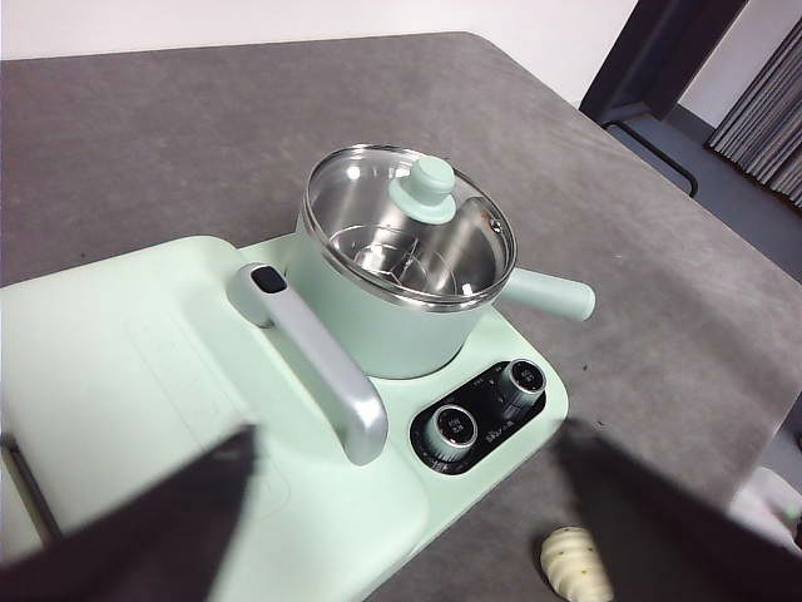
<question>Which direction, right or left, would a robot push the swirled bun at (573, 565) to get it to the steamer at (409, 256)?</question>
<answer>left</answer>
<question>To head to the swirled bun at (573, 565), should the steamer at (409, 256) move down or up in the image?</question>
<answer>down</answer>
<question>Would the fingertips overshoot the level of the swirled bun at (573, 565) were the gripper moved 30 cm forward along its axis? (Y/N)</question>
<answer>Y</answer>
